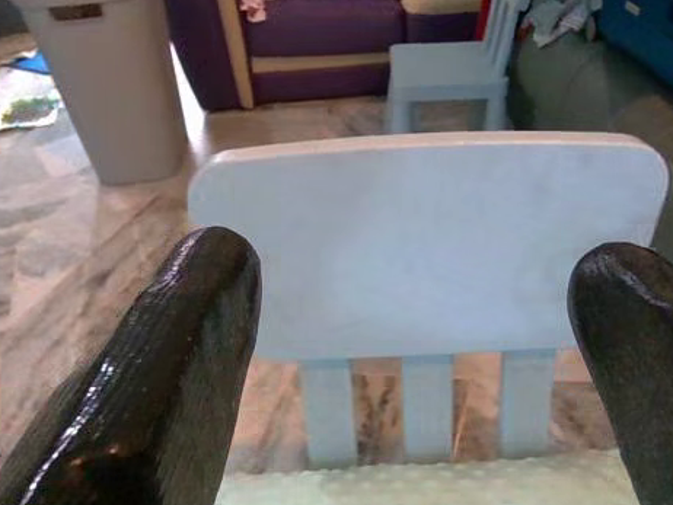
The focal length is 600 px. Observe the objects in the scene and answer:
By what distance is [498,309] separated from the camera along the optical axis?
0.49 m

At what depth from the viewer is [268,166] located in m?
0.44

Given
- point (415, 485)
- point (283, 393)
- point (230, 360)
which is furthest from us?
point (283, 393)

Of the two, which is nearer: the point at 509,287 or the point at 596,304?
the point at 596,304

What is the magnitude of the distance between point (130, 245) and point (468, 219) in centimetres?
113.1

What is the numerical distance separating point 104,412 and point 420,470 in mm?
510

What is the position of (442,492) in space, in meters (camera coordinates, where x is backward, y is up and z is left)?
(-0.504, -0.203, -0.090)

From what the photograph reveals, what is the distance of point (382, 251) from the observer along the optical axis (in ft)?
1.55

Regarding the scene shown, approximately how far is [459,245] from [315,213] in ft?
0.39

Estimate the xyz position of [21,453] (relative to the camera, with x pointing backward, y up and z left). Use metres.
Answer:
(-0.062, -0.020, 0.031)

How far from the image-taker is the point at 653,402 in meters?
0.07

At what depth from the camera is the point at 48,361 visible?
117.1 cm

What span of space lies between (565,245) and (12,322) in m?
1.17

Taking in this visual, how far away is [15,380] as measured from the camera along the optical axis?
1142 millimetres

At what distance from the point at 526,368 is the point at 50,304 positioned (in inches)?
42.73

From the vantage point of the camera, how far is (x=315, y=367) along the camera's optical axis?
0.54 m

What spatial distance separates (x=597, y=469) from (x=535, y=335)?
14.0 centimetres

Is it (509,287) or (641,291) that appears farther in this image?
(509,287)

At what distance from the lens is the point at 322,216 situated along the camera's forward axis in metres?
0.46

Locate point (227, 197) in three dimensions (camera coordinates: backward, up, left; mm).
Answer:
(-454, 43, 81)

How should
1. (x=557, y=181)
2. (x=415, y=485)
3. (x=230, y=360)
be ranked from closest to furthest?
(x=230, y=360)
(x=557, y=181)
(x=415, y=485)

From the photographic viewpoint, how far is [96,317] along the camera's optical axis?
1248 mm

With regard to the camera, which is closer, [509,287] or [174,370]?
[174,370]
